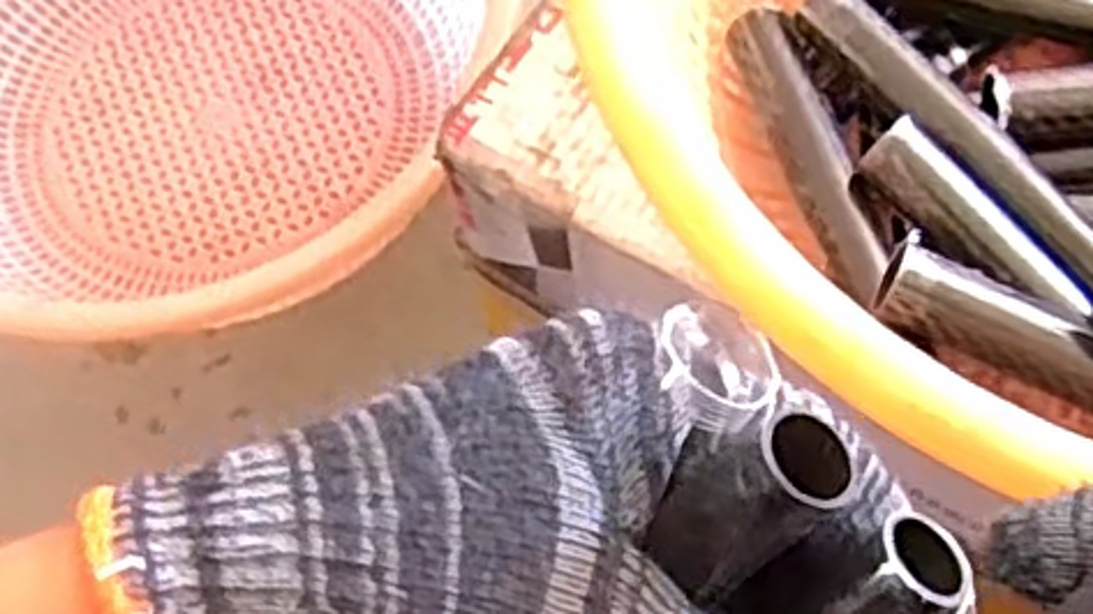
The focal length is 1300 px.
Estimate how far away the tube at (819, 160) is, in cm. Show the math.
Endpoints: (746, 12), (874, 307)
Physical span ~ 10.5 cm
Apparent span = sqrt((874 - 746)**2 + (307 - 12)**2) = 322 px
Depth = focal length * physical span / apparent span = 1300 * 10.5 / 322 = 42.4 cm
